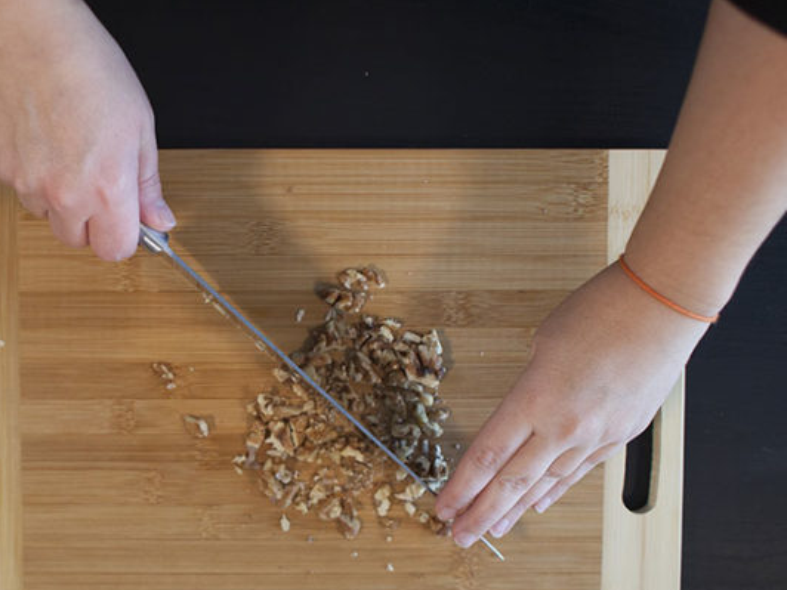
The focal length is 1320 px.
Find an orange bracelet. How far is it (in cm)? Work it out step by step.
Pixel: (663, 297)
Edge pixels: (620, 265), (716, 321)
Span in pixels = √((716 - 620)² + (321 - 265)²) = 111 px
Actual span ≈ 4.9 cm
Depth = focal length · actual span / span in pixels = 1320 · 4.9 / 111 = 58.3 cm
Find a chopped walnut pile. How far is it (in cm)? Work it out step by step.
Pixel: (375, 397)
Edge pixels: (330, 518), (383, 275)
Span in pixels = √((383 - 330)² + (518 - 275)²) = 249 px
Actual span ≈ 13.1 cm
Depth = focal length · actual span / span in pixels = 1320 · 13.1 / 249 = 69.4 cm
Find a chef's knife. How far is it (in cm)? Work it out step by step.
Pixel: (272, 348)
Edge pixels: (139, 226), (503, 558)
Span in pixels = √((503 - 139)² + (558 - 226)²) = 493 px
Actual span ≈ 24.1 cm
Depth = focal length · actual span / span in pixels = 1320 · 24.1 / 493 = 64.5 cm
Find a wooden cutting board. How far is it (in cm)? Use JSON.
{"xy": [194, 534], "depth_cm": 71.0}
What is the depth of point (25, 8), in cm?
57.7
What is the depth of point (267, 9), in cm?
71.2
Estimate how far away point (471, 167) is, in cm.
70.1
